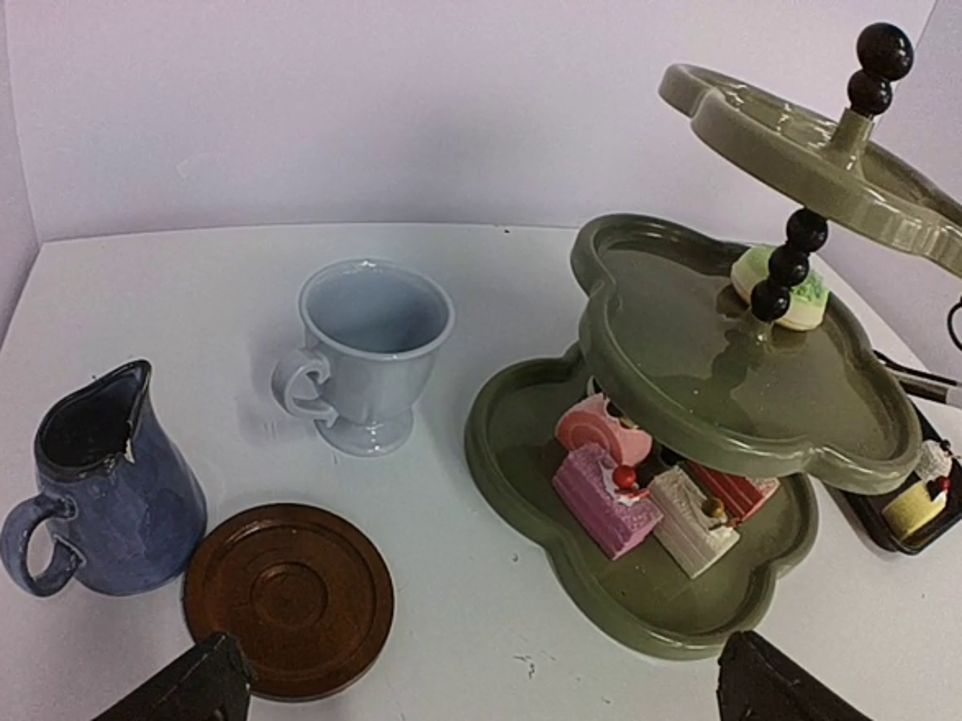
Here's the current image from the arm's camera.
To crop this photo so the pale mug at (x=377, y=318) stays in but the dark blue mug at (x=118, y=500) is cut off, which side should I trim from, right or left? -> left
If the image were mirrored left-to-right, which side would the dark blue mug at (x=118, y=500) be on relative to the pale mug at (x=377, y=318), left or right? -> right
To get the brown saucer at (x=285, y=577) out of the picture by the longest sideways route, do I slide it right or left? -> right
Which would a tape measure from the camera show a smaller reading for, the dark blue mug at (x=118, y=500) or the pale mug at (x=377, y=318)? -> the dark blue mug
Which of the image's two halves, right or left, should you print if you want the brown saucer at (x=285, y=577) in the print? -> left
